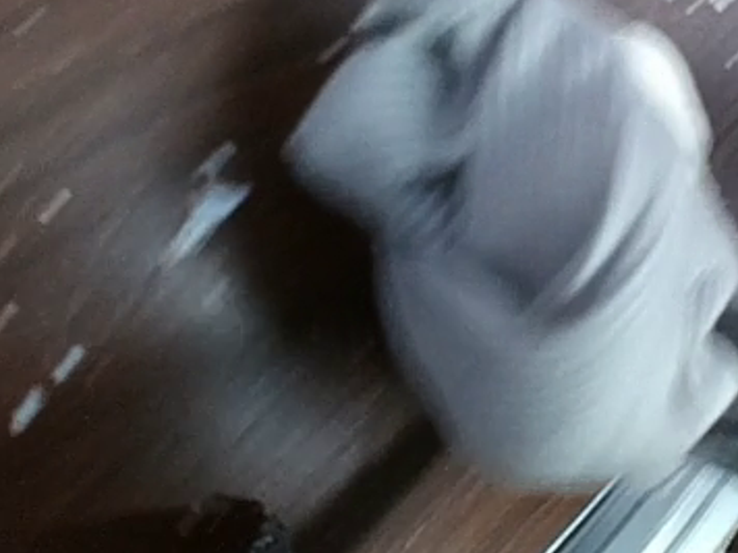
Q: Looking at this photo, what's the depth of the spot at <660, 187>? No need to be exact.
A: 68 mm
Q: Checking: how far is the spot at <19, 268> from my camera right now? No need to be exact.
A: 77 mm
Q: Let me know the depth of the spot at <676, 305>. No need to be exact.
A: 77 mm
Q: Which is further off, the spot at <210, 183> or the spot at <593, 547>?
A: the spot at <593, 547>
